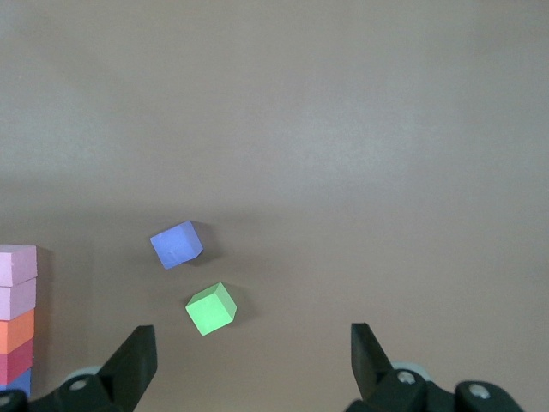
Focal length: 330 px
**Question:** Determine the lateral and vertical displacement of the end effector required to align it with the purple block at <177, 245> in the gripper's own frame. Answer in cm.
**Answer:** left: 15.0 centimeters, down: 4.8 centimeters

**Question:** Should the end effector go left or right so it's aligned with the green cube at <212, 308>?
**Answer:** left

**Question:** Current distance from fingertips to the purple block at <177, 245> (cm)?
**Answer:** 41.8 centimeters

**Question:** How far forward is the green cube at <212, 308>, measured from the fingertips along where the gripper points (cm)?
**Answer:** 38.3 centimeters

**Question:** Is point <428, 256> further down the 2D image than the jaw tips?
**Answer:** no

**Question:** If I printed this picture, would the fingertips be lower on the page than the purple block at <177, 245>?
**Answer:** yes

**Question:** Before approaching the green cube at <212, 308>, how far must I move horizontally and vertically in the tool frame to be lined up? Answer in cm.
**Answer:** left: 9.4 centimeters, down: 15.7 centimeters

